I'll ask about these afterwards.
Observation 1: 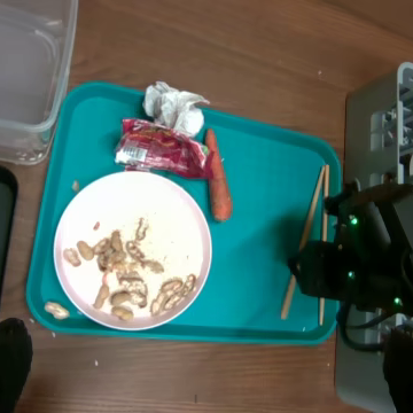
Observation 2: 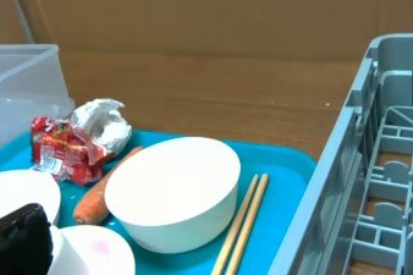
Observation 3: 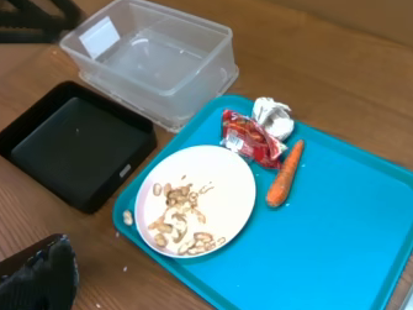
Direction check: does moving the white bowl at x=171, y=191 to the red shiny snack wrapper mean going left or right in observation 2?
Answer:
Left.
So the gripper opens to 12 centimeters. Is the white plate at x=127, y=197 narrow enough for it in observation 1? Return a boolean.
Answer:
False
